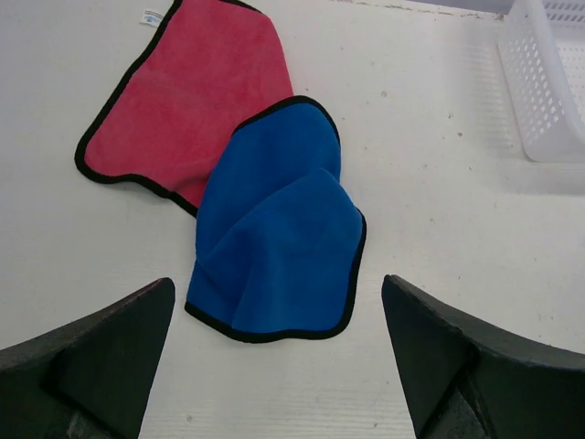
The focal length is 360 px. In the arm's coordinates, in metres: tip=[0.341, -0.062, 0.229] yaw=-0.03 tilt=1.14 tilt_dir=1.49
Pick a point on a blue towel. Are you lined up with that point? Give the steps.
Blue towel: pixel (281, 229)
Where the gripper would land if lowered straight down: (263, 306)
Error right in the picture ≈ 0.013 m
Error up in the picture ≈ 0.068 m
Picture right, in the arm's axes = (cos(yaw), sin(yaw)) = (cos(-0.03), sin(-0.03)) = (1.000, -0.030)
Picture up, in the arm's axes = (-sin(yaw), cos(yaw)) = (0.030, 1.000)
Move = error right × picture right + error up × picture up = 0.013 × (1.000, -0.030) + 0.068 × (0.030, 1.000) = (0.015, 0.068) m
Target = tip + move = (0.341, -0.062) + (0.015, 0.068) = (0.356, 0.006) m
Length of the move = √(0.015² + 0.068²) = 0.070 m
Lined up (within 0.02 m)? 0.070 ≥ 0.02, so no
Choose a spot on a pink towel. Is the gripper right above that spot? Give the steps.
Pink towel: pixel (210, 70)
Where the gripper would land if lowered straight down: (263, 306)
Error right in the picture ≈ -0.068 m
Error up in the picture ≈ 0.271 m
Picture right, in the arm's axes = (cos(yaw), sin(yaw)) = (cos(-0.03), sin(-0.03)) = (1.000, -0.030)
Picture up, in the arm's axes = (-sin(yaw), cos(yaw)) = (0.030, 1.000)
Move = error right × picture right + error up × picture up = -0.068 × (1.000, -0.030) + 0.271 × (0.030, 1.000) = (-0.060, 0.273) m
Target = tip + move = (0.341, -0.062) + (-0.060, 0.273) = (0.281, 0.211) m
Length of the move = √((-0.060)² + 0.273²) = 0.280 m
Lined up (within 0.02 m)? 0.280 ≥ 0.02, so no
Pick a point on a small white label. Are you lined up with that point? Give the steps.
Small white label: pixel (151, 17)
Where the gripper would land if lowered straight down: (263, 306)
Error right in the picture ≈ -0.145 m
Error up in the picture ≈ 0.345 m
Picture right, in the arm's axes = (cos(yaw), sin(yaw)) = (cos(-0.03), sin(-0.03)) = (1.000, -0.030)
Picture up, in the arm's axes = (-sin(yaw), cos(yaw)) = (0.030, 1.000)
Move = error right × picture right + error up × picture up = -0.145 × (1.000, -0.030) + 0.345 × (0.030, 1.000) = (-0.135, 0.349) m
Target = tip + move = (0.341, -0.062) + (-0.135, 0.349) = (0.206, 0.287) m
Length of the move = √((-0.135)² + 0.349²) = 0.374 m
Lined up (within 0.02 m)? 0.374 ≥ 0.02, so no
